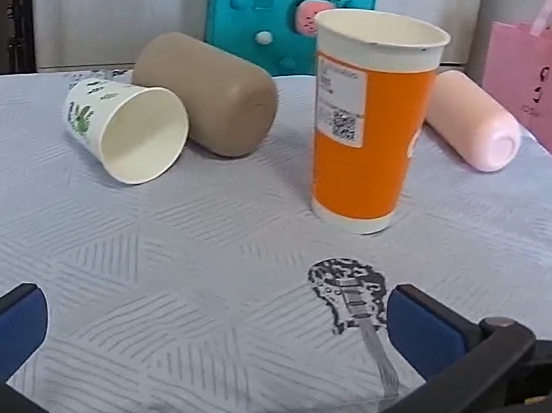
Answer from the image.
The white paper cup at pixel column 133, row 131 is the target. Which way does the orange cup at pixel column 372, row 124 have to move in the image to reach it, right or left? left
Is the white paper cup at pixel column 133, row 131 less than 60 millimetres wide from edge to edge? no
